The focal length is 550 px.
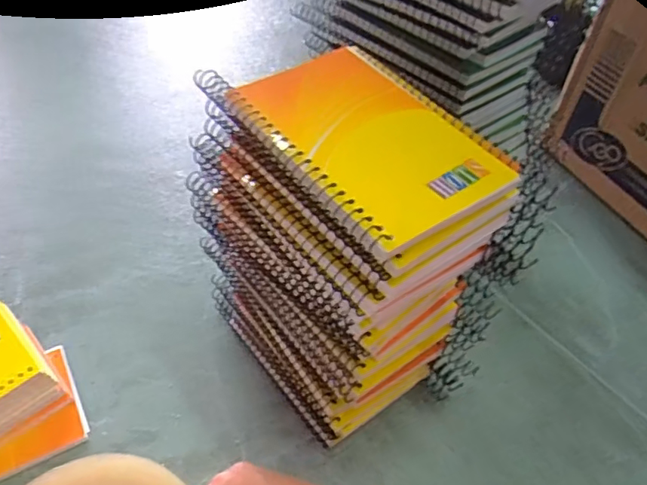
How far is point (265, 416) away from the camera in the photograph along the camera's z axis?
1.299 ft

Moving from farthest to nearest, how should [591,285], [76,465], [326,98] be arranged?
1. [591,285]
2. [76,465]
3. [326,98]

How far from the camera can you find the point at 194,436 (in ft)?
1.272

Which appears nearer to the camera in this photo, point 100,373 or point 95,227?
point 100,373

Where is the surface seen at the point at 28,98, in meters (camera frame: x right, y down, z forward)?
(-0.360, -0.176, 0.673)

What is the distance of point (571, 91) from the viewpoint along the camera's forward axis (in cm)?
56.3

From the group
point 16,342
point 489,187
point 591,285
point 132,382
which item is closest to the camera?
point 489,187

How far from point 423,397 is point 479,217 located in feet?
0.672

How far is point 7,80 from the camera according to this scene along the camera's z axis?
0.697 m

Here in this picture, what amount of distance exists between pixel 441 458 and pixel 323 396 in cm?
10.0

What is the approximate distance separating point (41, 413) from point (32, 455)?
0.028 metres

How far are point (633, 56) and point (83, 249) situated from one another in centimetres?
52.2

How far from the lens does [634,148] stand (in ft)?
1.691

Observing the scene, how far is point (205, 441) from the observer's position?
385 millimetres

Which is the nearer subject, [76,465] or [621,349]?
[76,465]

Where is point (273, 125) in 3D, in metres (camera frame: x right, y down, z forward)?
(-0.025, -0.058, 0.271)

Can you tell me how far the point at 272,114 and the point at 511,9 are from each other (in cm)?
15.6

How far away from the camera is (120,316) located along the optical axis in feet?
1.475

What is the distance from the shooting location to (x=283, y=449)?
0.383 meters

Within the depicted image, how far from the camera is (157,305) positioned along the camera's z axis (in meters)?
0.457

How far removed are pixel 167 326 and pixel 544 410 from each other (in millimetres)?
293

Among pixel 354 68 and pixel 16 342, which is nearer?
pixel 354 68

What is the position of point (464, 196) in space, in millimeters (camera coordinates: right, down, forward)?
(63, -20, 244)
